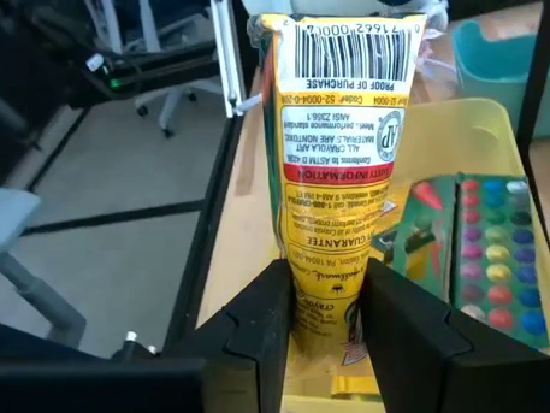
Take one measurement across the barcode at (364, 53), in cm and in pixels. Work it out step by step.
True size ≈ 2.1 cm
Endpoints: (295, 52), (408, 55)
Size in the image = √((408 - 295)² + (55 - 52)²) = 113 px
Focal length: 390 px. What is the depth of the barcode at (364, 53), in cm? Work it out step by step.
Distance = focal length · true size / size in the image = 390 · 2.1 / 113 = 7.2 cm
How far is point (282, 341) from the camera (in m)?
0.082
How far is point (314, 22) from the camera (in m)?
0.071
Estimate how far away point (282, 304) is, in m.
0.081
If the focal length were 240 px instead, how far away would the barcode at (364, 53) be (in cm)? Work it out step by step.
Distance = focal length · true size / size in the image = 240 · 2.1 / 113 = 4.5 cm
